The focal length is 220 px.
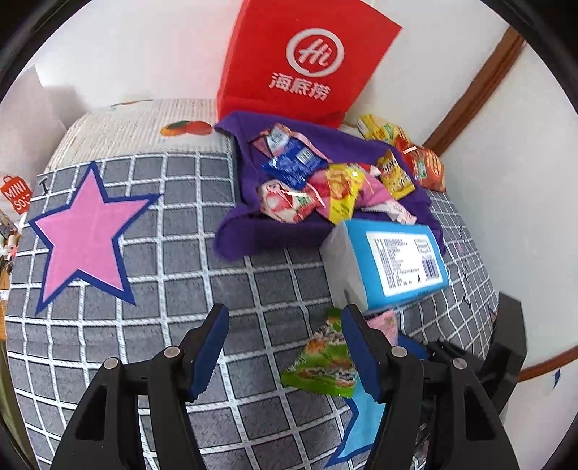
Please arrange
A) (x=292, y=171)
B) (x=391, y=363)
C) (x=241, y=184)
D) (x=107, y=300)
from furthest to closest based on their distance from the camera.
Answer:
(x=292, y=171), (x=241, y=184), (x=107, y=300), (x=391, y=363)

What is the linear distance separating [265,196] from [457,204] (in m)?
0.70

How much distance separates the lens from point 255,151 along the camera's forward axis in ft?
0.93

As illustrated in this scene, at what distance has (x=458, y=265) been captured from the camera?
0.34 meters

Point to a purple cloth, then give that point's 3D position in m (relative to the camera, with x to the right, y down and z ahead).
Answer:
(246, 232), at (-0.034, -0.016, 0.194)

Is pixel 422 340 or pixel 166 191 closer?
pixel 166 191

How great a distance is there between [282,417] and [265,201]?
0.21 meters

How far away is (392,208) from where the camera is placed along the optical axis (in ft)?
1.00

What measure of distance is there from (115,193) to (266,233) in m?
0.18

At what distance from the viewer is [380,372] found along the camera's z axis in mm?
65

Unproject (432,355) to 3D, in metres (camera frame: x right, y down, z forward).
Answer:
(0.160, 0.114, 0.181)

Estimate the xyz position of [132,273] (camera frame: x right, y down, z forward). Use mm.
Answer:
(-138, 21, 165)

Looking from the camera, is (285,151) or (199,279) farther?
(285,151)

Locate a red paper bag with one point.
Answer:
(300, 57)

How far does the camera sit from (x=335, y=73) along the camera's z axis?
255 millimetres

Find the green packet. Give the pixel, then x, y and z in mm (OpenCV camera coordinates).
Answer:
(320, 357), at (28, 84, 159)

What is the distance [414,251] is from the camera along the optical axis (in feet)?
0.71

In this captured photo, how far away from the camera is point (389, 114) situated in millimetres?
483

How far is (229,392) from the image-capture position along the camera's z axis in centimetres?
14.9

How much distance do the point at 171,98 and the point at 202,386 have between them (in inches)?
18.03
